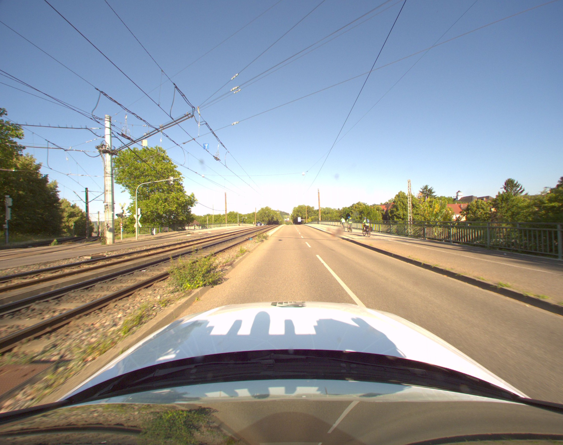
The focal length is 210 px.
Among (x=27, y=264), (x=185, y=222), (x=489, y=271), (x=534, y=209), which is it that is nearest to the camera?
(x=489, y=271)

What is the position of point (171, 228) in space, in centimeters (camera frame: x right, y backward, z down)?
(-1989, -3687, 125)

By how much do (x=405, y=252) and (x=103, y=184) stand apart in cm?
2224

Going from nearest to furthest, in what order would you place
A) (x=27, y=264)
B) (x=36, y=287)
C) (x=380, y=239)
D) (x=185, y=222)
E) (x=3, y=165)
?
(x=36, y=287)
(x=27, y=264)
(x=380, y=239)
(x=3, y=165)
(x=185, y=222)

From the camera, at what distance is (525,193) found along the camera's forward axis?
8.66 m

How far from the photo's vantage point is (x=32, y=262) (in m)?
8.63

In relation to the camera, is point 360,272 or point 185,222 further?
point 185,222

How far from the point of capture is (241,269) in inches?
276

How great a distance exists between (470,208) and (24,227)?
110 metres

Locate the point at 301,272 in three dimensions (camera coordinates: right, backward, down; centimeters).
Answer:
(50, -646, 155)

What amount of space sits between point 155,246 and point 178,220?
26881 mm

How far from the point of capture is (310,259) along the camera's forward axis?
860 centimetres

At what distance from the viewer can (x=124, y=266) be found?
719cm

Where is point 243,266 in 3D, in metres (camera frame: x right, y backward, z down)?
(-1.46, -7.39, 1.55)

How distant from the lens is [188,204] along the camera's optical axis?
123 feet

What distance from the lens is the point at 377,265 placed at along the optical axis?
24.1ft

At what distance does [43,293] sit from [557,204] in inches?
626

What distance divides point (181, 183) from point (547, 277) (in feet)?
142

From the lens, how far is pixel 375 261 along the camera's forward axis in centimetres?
798

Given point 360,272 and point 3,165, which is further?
point 3,165

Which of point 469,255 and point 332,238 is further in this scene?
point 332,238

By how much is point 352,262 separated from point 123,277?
746 centimetres

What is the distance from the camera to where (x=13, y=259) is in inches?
386
